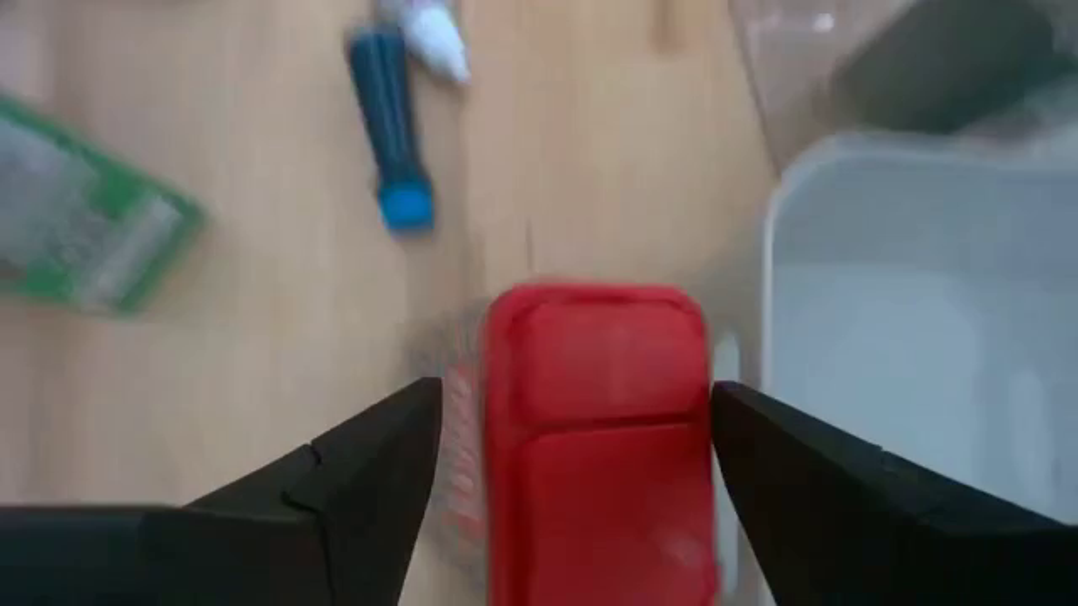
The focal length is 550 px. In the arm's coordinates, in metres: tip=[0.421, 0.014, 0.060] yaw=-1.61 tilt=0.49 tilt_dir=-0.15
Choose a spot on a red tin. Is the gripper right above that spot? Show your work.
Red tin: pixel (593, 441)
Going straight down, the gripper lands at: (587, 398)
Offset right in the image ≈ -0.002 m
Offset up in the image ≈ -0.007 m
Image right, in the arm's axes = (cos(yaw), sin(yaw)) = (cos(-1.61), sin(-1.61)) = (-0.039, -0.999)
Image up, in the arm's axes = (-sin(yaw), cos(yaw)) = (0.999, -0.039)
Move = offset right × image right + offset up × image up = -0.002 × (-0.039, -0.999) + (-0.007) × (0.999, -0.039) = (-0.007, 0.002) m
Target = tip + move = (0.421, 0.014) + (-0.007, 0.002) = (0.414, 0.016) m
Length of the move = √((-0.007)² + 0.002²) = 0.007 m
Lined up (within 0.02 m)? 0.007 < 0.02, so yes
